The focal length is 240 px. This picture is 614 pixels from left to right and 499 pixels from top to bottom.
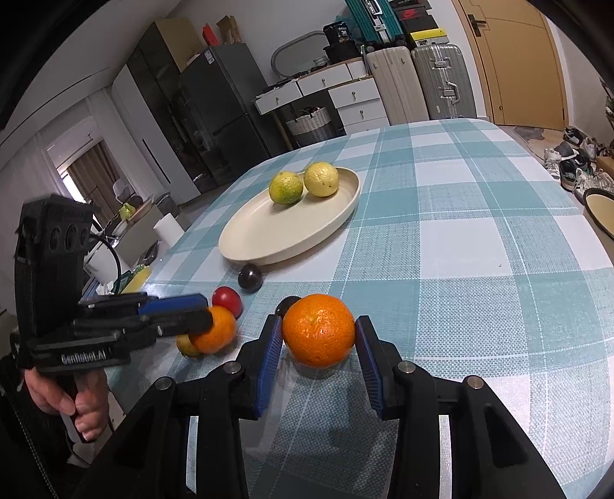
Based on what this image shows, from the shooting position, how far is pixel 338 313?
0.386 feet

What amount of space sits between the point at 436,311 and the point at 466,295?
0.026 m

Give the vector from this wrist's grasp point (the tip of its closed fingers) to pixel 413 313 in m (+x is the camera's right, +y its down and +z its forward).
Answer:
(0.065, -0.004, 0.021)

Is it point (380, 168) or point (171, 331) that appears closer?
point (171, 331)

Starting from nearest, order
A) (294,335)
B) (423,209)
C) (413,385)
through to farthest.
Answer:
(413,385), (294,335), (423,209)

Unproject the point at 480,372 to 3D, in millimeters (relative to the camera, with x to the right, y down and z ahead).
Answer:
(94, 62, 102)

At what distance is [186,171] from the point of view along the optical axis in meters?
2.509

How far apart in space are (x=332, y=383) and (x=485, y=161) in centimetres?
33.5

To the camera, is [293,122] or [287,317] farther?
[293,122]

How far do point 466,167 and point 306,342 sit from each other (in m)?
0.303

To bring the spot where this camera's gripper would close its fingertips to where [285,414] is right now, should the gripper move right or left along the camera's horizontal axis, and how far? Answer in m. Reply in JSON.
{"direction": "left", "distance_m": 0.022}

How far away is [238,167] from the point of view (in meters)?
2.134

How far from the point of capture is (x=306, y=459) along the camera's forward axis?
4.10 inches

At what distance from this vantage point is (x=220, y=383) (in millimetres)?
69

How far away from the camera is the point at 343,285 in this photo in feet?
0.639

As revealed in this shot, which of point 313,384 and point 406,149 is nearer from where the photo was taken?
point 313,384

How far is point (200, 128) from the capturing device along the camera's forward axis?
78.28 inches

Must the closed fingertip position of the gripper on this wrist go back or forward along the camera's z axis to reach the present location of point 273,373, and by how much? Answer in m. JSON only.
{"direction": "back", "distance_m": 0.037}

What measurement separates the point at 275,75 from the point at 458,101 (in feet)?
5.496

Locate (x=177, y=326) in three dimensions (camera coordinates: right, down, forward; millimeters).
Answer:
(-95, 41, 135)

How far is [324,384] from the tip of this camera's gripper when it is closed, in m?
0.041

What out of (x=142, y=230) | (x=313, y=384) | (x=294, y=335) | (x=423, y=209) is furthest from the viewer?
(x=142, y=230)

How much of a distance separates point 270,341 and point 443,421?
0.343 ft

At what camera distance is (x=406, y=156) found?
1.095ft

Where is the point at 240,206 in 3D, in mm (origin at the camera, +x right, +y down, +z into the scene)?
(-157, -119, 446)

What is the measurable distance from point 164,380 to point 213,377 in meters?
0.020

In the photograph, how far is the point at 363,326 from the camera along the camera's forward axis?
0.110 metres
